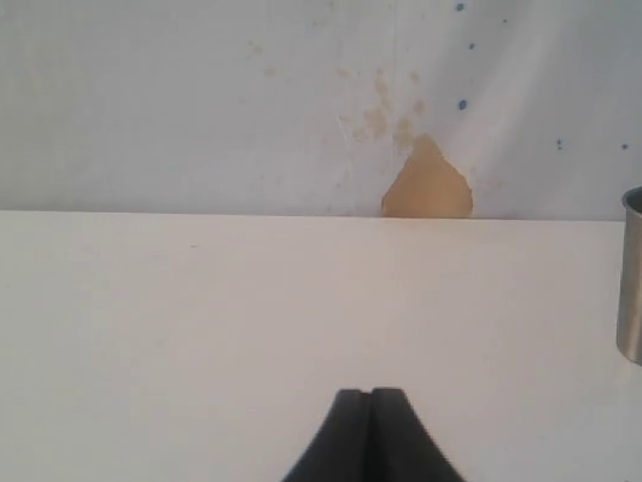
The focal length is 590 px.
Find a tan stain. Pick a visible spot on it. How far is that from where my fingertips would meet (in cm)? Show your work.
Where the fingertips would meet: at (368, 421), depth ~ 12.0 cm
Tan stain: at (427, 187), depth ~ 69.1 cm
Ahead = object depth - fingertip depth = 69.1 - 12.0 = 57.1 cm
Right of the fingertips ~ 7.7 cm
Down from the fingertips ~ -12.0 cm
Total distance = sqrt(ahead**2 + right**2 + down**2) = sqrt(57.1**2 + 7.7**2 + (-12.0)**2) = 58.9 cm
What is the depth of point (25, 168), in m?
0.707
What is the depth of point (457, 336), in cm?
48.4
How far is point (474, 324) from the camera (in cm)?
50.0
